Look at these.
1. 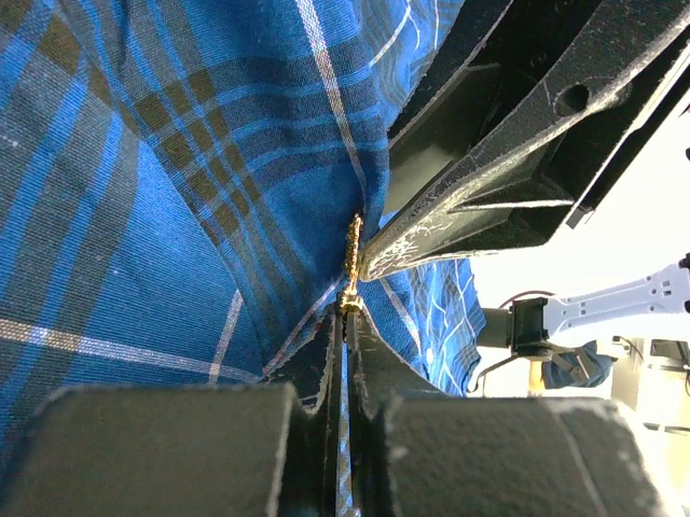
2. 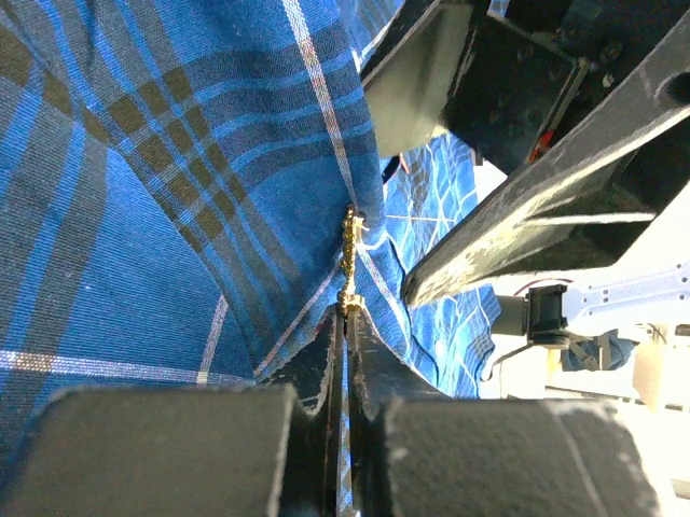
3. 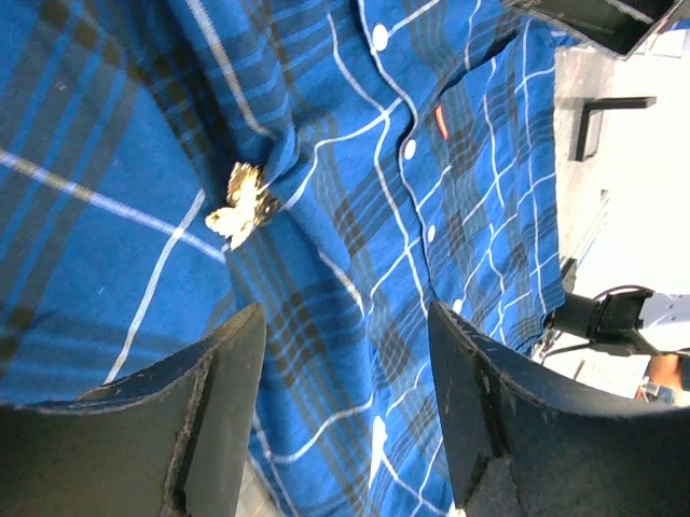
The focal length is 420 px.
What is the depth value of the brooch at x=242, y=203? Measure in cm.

18.7 cm.

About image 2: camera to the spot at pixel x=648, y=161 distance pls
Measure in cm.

12.5 cm.

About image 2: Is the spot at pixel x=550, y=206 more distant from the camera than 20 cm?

No.

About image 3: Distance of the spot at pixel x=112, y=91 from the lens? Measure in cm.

14.4 cm.

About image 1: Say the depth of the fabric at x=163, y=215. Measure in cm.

8.9 cm.

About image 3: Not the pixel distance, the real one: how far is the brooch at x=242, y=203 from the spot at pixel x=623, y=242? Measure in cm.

90.8 cm.

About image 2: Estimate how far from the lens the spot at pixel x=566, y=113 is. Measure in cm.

15.0 cm.

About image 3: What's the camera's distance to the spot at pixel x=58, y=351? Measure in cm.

15.2 cm.

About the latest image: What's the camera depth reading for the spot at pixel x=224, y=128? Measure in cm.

17.5 cm.

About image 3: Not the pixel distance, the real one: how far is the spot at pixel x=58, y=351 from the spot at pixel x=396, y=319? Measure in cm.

22.6 cm.

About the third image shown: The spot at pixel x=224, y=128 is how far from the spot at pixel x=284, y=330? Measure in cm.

10.3 cm.

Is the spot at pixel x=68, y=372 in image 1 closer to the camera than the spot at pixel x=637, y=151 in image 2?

Yes.

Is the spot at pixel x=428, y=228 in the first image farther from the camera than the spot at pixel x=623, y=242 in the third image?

No.

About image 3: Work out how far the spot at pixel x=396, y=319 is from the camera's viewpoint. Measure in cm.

32.8 cm.

